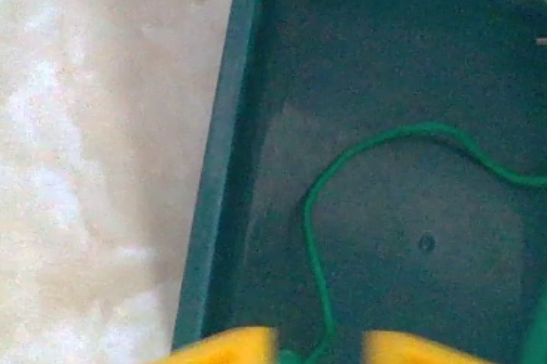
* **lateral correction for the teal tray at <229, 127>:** left
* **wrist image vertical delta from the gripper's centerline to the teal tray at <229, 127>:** up: 1.5 cm
